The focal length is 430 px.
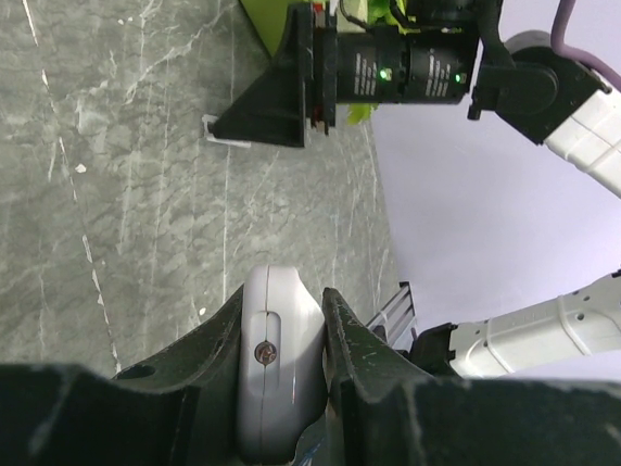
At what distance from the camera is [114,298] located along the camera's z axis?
0.916ft

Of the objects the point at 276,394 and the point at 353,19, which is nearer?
the point at 276,394

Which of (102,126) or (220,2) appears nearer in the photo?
(102,126)

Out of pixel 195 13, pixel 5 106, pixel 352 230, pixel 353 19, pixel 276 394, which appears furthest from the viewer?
pixel 352 230

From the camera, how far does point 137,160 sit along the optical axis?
31.1 cm

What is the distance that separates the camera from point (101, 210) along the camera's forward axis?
0.280 metres

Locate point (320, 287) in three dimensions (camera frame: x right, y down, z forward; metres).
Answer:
(0.013, 0.068, 0.533)

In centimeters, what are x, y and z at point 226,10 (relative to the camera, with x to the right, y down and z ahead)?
(-8.4, -22.3, 43.0)

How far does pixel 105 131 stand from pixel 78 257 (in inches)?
3.51

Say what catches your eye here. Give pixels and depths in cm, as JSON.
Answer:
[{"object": "remote", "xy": [280, 362], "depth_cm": 10.0}]

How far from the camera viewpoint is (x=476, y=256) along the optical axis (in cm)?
77.5

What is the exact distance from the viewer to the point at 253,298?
10.7cm

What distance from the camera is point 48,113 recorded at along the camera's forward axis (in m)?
0.257

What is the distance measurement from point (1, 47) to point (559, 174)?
732 millimetres

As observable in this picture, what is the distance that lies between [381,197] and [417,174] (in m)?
0.084

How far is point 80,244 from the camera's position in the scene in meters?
0.264

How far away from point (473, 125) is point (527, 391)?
774mm

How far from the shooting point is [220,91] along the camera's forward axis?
0.407 metres
